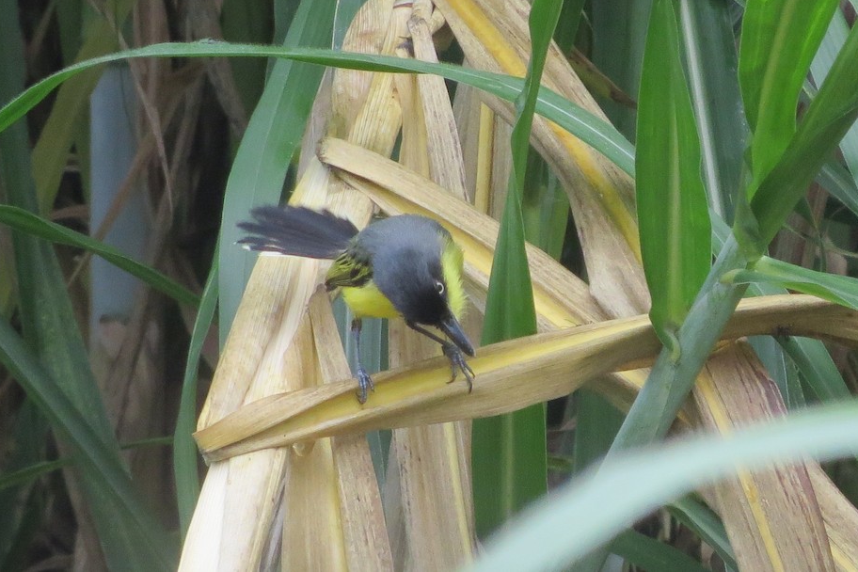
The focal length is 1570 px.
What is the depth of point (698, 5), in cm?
61.3
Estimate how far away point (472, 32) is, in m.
0.571
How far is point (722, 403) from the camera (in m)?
0.448
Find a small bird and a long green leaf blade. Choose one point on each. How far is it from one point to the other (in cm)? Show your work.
Small bird: at (377, 272), depth ≈ 56.5 cm
Long green leaf blade: at (54, 408), depth ≈ 65.1 cm
Difference across the image ≈ 14.7 cm
Depth difference = 65.1 − 56.5 = 8.6 cm
Straight-line distance = √(difference across the image² + depth difference²) = √(14.7² + 8.6²) = 17.0 cm
